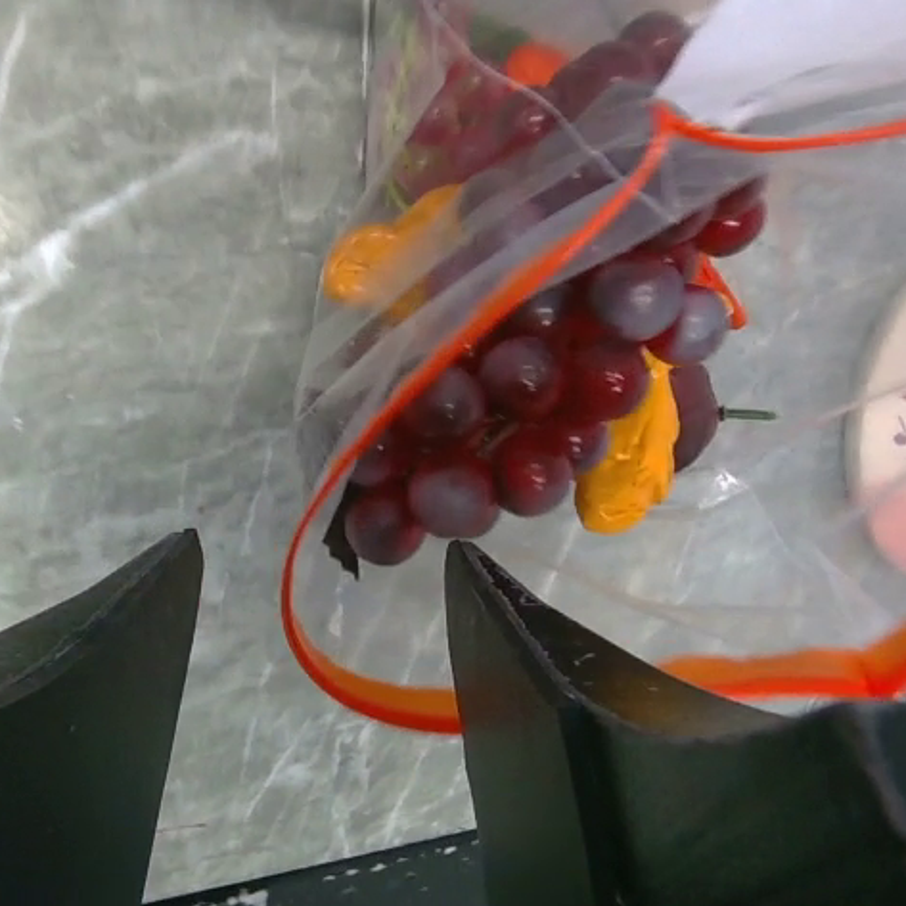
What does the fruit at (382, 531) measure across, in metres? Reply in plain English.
roughly 0.017 meters
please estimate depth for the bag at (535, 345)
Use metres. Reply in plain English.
0.175 meters or so.
